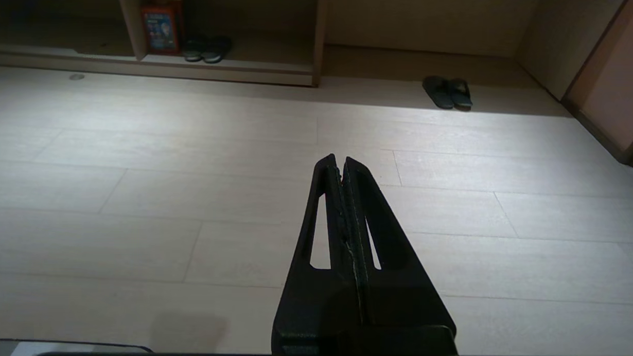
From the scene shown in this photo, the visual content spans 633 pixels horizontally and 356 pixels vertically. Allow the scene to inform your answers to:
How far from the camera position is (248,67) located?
1.520 meters

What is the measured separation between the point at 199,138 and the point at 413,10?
1.365 m

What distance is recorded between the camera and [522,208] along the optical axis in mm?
1060

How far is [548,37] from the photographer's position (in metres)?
1.686

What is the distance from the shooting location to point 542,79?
171.5 centimetres

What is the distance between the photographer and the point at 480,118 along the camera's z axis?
1453 mm

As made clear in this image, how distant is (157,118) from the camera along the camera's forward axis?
1.288 metres

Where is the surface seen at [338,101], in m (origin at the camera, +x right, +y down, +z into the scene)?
(0.097, -0.341, 1.478)

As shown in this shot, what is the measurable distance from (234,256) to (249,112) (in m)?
0.698

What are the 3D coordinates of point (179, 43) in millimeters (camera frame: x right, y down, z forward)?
(-649, -635, 1562)

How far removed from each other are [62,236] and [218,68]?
94.3 cm

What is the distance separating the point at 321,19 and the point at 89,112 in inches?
39.11

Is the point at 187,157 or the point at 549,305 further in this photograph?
the point at 187,157

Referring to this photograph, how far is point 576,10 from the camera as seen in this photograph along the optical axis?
1.522 metres

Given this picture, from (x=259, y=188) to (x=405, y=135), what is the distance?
0.632 meters

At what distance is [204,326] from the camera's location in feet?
2.362

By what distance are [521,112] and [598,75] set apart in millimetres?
318

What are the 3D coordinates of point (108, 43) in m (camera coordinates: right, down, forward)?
(-1.006, -0.649, 1.593)

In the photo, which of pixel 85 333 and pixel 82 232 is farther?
pixel 82 232

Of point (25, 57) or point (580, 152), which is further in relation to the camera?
point (25, 57)

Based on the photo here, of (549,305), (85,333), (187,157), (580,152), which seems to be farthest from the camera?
(580,152)

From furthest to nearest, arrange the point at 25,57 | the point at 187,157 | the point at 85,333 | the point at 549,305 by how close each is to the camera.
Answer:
the point at 25,57 > the point at 187,157 > the point at 549,305 > the point at 85,333

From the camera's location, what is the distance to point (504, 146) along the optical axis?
130.5 centimetres
